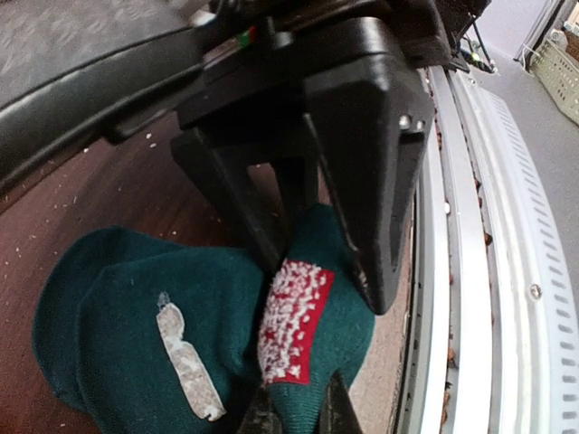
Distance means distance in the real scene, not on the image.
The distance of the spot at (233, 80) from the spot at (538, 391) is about 20 cm.
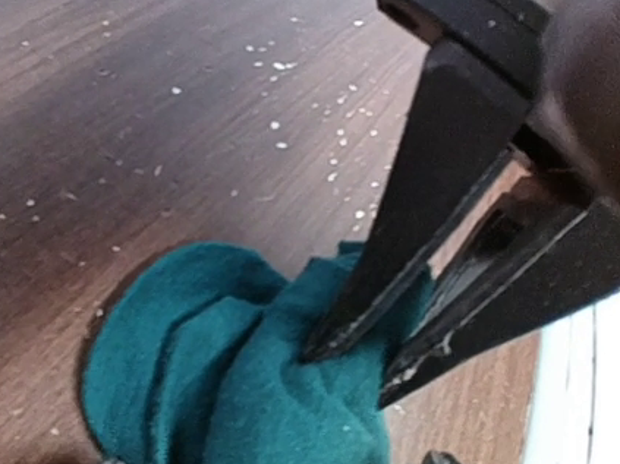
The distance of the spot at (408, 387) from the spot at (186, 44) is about 15 cm.
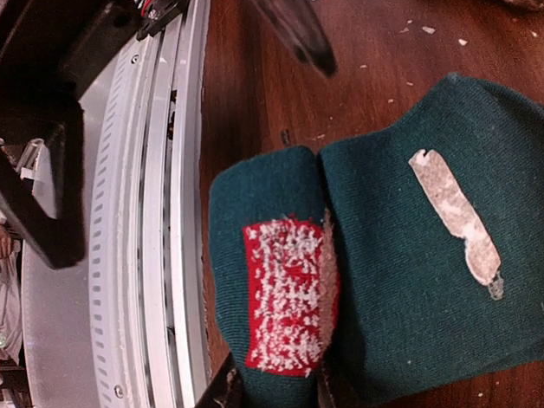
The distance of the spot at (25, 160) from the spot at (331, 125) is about 75 cm.
